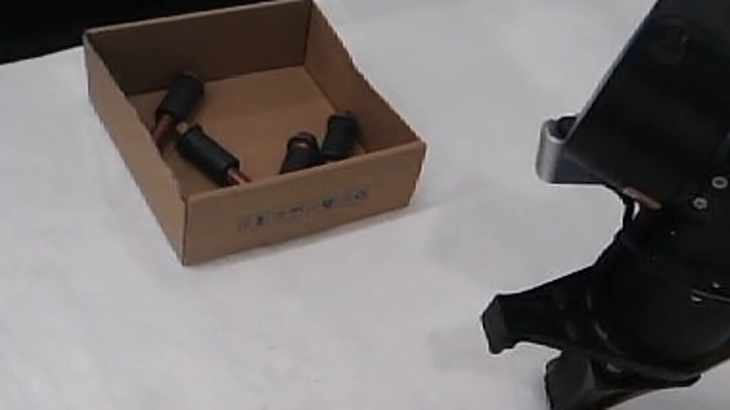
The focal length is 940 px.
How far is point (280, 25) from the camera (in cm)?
60.8
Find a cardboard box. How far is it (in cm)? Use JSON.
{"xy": [274, 66], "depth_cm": 63.2}
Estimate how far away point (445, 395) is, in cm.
50.2
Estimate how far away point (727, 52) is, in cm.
30.5
